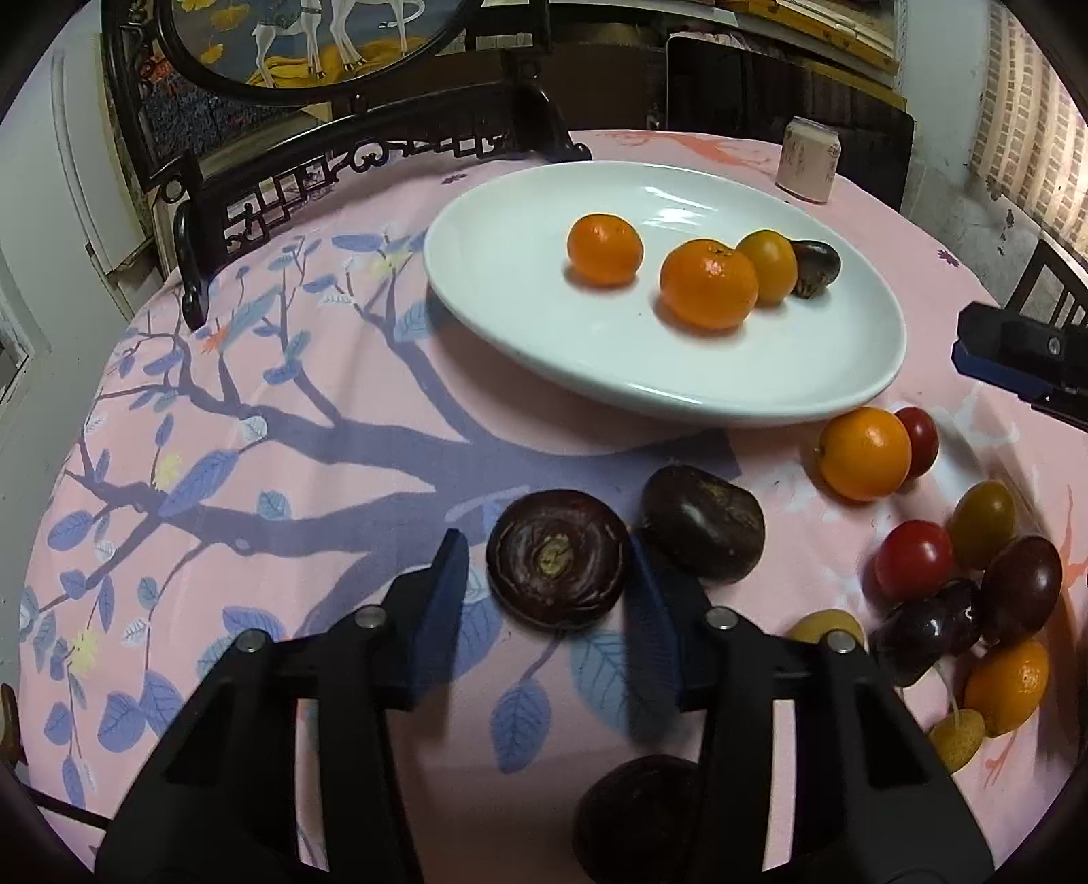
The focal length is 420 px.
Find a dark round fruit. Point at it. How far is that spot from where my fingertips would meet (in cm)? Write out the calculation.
Where the fingertips would meet: pixel (543, 540), depth ≈ 13.1 cm
Dark round fruit: pixel (557, 547), depth ≈ 11.0 cm
Ahead = object depth - fingertip depth = 11.0 - 13.1 = -2.1 cm
Right of the fingertips ≈ 0.4 cm
Down from the fingertips ≈ -0.3 cm
Distance = sqrt(ahead^2 + right^2 + down^2) = sqrt((-2.1)^2 + 0.4^2 + (-0.3)^2) = 2.2 cm
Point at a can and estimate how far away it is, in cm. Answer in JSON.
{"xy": [806, 167], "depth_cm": 30.7}
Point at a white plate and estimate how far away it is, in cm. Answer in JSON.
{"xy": [802, 360], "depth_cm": 16.9}
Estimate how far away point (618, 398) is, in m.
0.12
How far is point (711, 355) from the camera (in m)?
0.17
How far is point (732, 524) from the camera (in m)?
0.10
